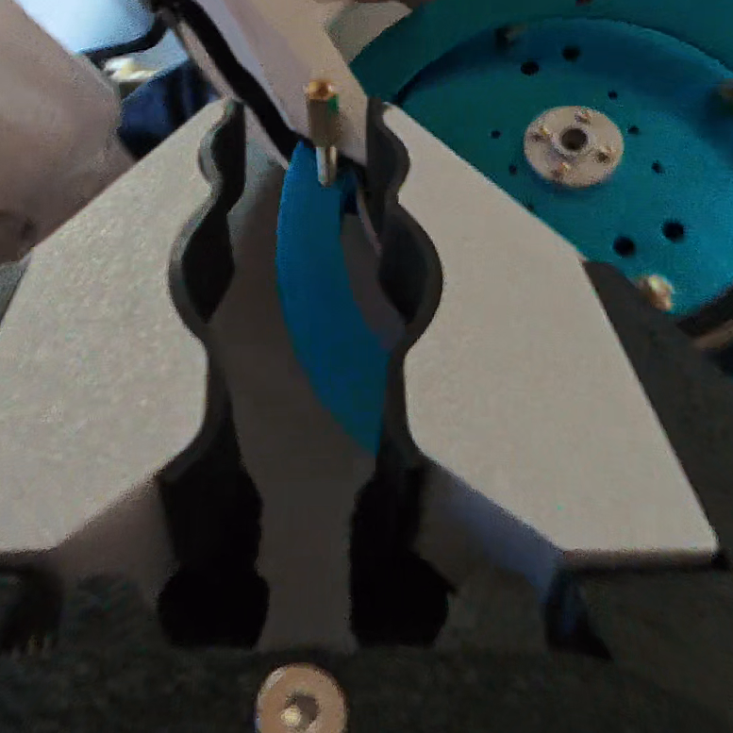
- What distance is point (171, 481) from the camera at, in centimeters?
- 7.2 cm or so.
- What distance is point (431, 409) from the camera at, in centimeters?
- 7.9 cm or so.
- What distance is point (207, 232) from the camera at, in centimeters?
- 9.9 cm or so.
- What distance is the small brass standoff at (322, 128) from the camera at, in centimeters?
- 15.7 cm or so.
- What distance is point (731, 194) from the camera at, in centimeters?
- 15.2 cm or so.
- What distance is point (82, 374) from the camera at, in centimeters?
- 7.9 cm or so.
